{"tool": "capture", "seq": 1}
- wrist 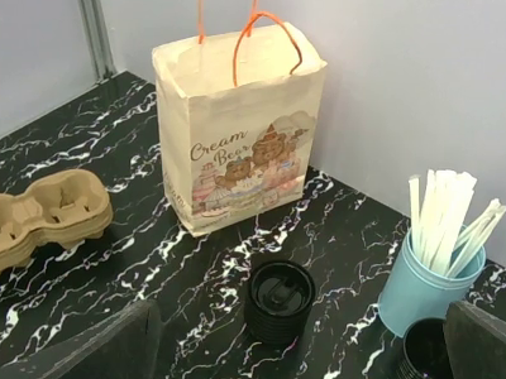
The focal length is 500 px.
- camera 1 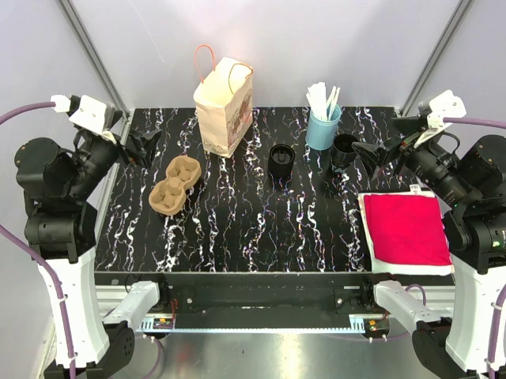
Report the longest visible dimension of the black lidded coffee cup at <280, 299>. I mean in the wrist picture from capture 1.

About 120mm

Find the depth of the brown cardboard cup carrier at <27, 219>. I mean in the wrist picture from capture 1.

About 678mm

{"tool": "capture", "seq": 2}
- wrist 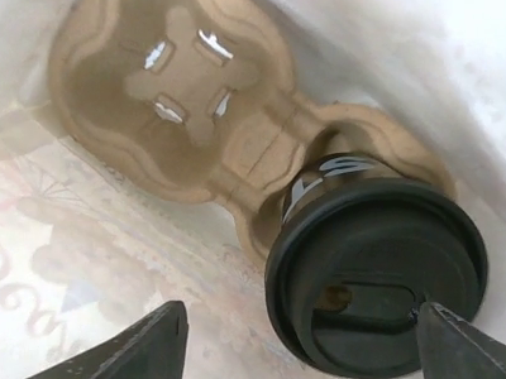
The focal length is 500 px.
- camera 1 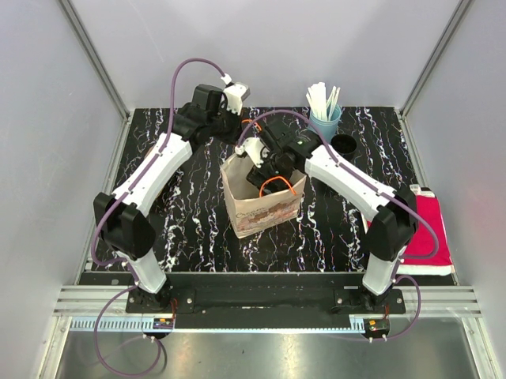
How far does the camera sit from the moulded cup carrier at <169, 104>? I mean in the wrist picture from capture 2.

About 244mm

